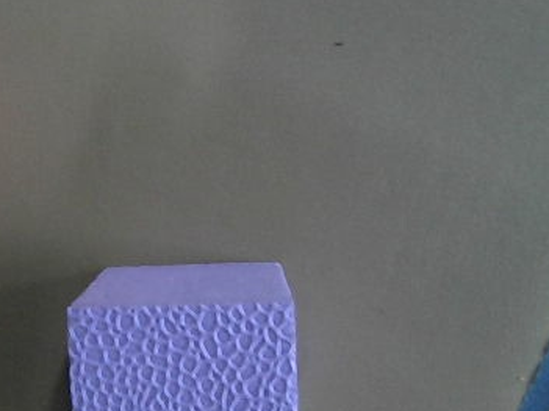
Query: Length of the straight line joining the point at (466, 17) and the point at (416, 121), in millimetres?
Result: 38 mm
Query: 400 mm: is the point at (247, 128) farther than that from the camera? Yes or no?
Result: No
Query: is the point at (139, 386) behind the point at (466, 17) depth-wise
Yes or no?
Result: No
Query: Is the point at (416, 121) out past 200 mm from the camera? Yes or no?
Result: Yes
